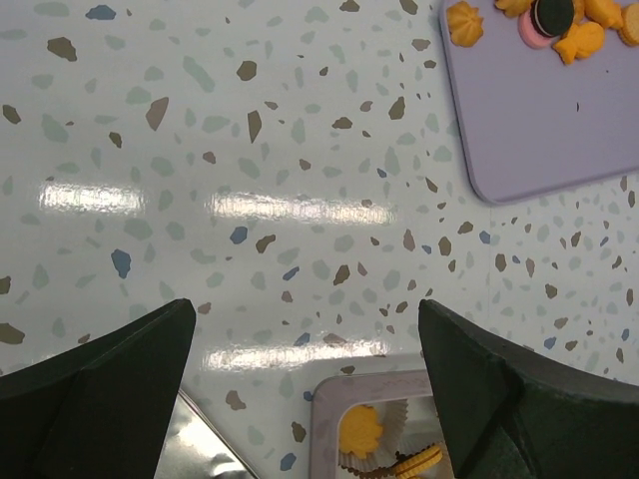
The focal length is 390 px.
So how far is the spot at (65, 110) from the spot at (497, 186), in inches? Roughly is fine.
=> 15 inches
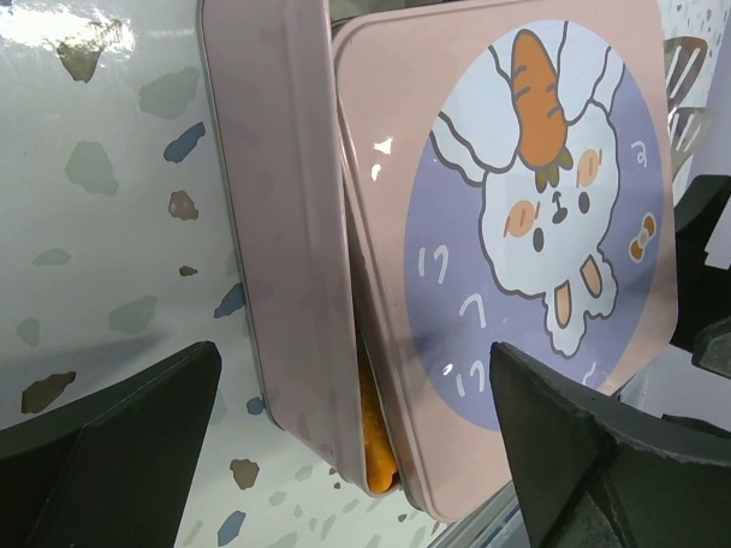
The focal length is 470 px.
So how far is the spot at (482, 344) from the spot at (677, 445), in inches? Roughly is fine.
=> 4 inches
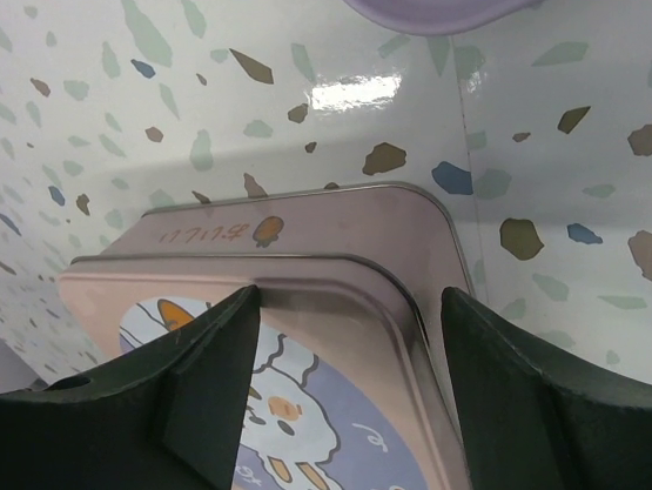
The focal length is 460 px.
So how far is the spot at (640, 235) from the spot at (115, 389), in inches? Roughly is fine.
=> 6 inches
